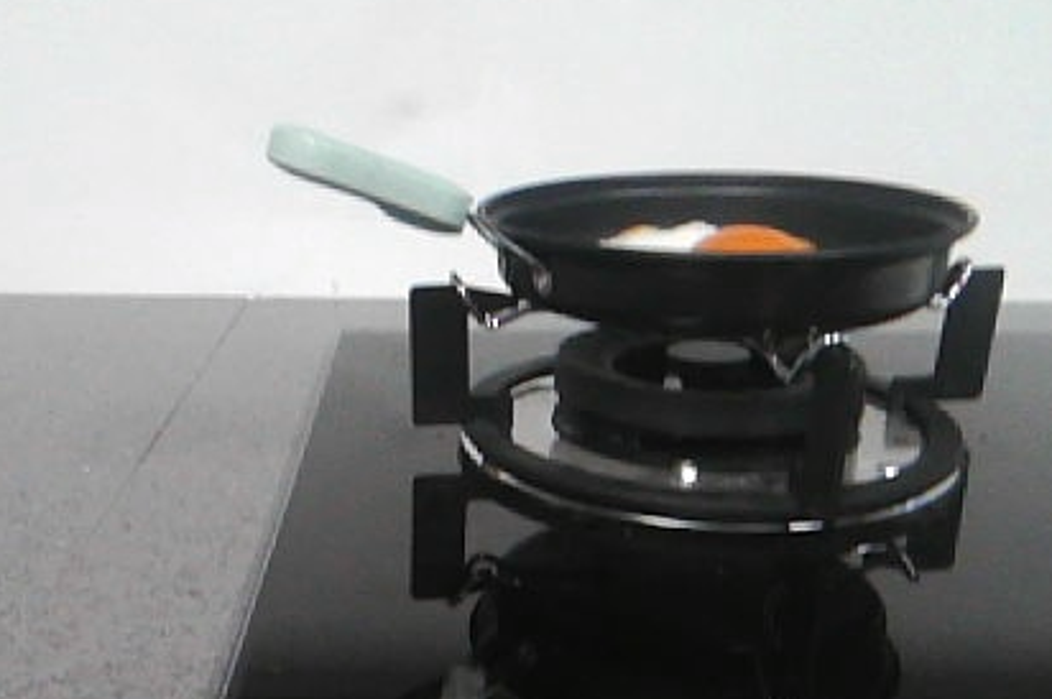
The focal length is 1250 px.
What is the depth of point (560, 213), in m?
0.49
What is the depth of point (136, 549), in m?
0.39
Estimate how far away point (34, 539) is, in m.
0.40
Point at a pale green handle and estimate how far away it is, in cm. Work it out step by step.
Location: (368, 172)
Opposite edges: (268, 142), (469, 217)
Apparent span = √((469 − 268)² + (217 − 142)²) = 215 px
Actual span ≈ 6.2 cm
Distance = focal length × actual span ÷ apparent span = 1250 × 6.2 ÷ 215 = 36.0 cm
